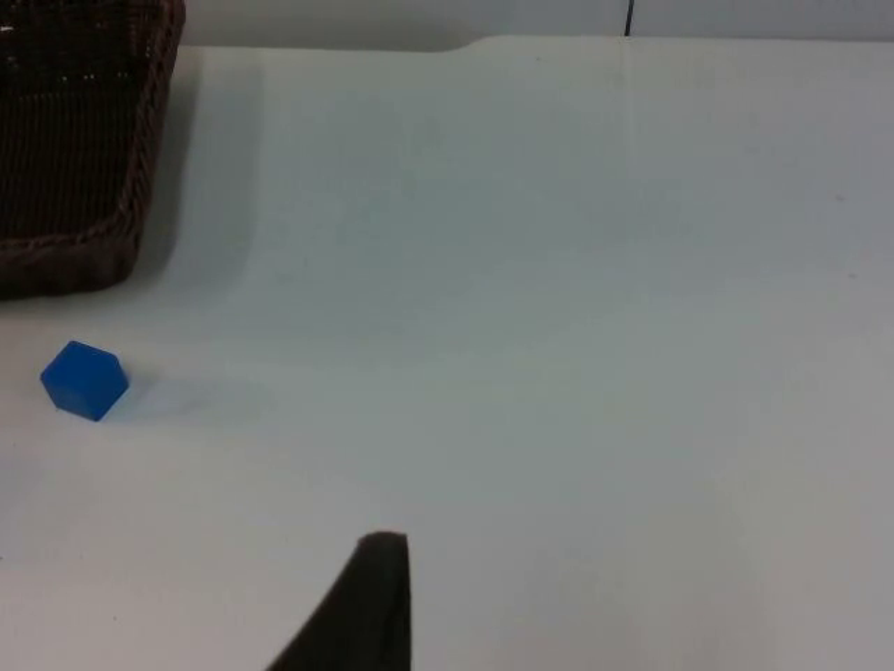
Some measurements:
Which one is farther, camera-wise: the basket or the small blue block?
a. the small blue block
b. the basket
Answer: b
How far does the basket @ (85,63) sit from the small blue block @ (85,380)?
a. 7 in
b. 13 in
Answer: b
